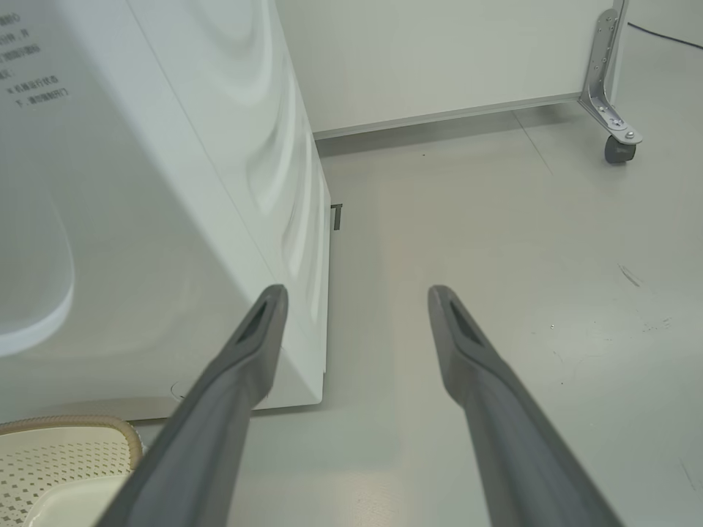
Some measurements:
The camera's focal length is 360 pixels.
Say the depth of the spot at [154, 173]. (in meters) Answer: approx. 0.186 meters
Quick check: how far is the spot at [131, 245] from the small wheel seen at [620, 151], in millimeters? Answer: approx. 789 millimeters
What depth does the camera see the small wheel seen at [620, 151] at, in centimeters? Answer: approx. 65.4 centimeters
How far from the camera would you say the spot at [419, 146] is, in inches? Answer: approx. 32.6 inches
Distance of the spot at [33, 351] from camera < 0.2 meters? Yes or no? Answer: no
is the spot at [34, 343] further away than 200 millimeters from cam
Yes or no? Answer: yes
